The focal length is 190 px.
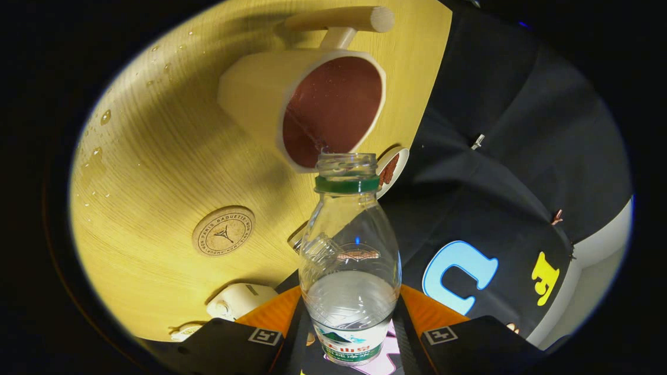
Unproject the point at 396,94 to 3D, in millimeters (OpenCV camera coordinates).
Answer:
(121, -222, 336)

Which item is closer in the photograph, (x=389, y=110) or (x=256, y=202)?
(x=256, y=202)

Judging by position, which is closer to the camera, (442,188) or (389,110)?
(389,110)

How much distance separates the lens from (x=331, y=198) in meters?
0.091

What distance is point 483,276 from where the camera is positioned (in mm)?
488

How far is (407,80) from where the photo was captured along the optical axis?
32.5 cm

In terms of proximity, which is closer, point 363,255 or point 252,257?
point 363,255

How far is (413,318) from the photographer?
74 mm

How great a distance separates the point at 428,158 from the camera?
0.829m

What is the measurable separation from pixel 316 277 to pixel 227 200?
175 millimetres

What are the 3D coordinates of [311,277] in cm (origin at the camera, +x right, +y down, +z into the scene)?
(-1.3, 5.3, 9.1)

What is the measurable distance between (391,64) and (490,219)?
0.795 metres

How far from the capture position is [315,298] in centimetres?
8.9

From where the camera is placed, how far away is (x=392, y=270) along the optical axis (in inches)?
3.45

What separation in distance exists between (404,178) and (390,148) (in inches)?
12.41

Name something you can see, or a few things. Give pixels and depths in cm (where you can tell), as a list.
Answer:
- bottle [349, 268]: 8.4 cm
- coaster [223, 231]: 22.8 cm
- cup [301, 100]

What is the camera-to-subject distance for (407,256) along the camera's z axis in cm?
57.7

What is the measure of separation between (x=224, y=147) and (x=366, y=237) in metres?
0.168
